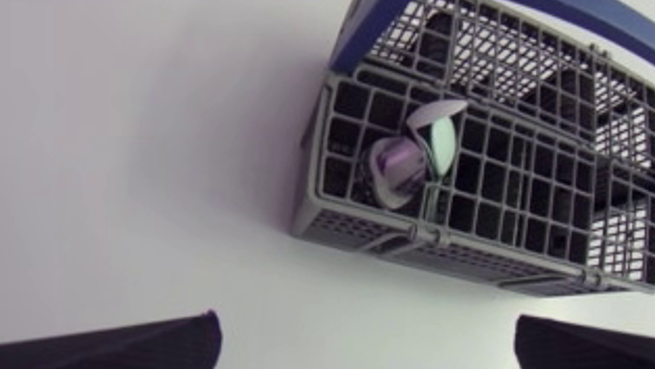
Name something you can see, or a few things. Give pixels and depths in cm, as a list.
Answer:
- spoon (409, 159): 19.4 cm
- blue handle (597, 5): 14.0 cm

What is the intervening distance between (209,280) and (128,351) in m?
0.240

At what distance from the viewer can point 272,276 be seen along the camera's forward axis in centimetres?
31.1

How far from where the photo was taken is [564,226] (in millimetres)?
224

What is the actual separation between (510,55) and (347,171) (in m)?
0.124

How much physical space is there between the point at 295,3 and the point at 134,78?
14.1cm

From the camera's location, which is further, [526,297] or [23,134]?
[526,297]

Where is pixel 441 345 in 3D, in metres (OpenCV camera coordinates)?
(0.081, 0.115, 0.319)

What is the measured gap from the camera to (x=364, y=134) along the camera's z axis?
0.713 ft

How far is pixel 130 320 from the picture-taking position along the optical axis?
0.936ft

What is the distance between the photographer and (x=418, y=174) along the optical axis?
0.196 metres

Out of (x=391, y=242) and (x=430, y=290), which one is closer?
(x=391, y=242)

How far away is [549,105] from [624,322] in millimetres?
244

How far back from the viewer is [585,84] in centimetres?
25.8

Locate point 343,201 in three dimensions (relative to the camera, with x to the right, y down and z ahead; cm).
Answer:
(0.7, 0.7, 20.6)

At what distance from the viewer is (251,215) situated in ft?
1.044

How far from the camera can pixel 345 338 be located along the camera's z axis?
308 millimetres

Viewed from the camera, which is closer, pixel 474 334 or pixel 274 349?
pixel 274 349
